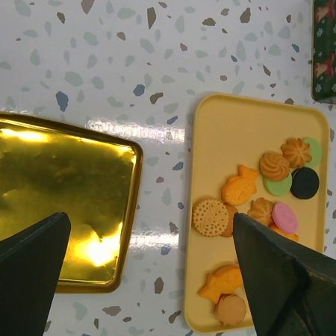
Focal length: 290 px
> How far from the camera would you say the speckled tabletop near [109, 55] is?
33.4 centimeters
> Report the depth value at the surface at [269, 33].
40.8 centimeters
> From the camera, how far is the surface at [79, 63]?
32.3 centimeters
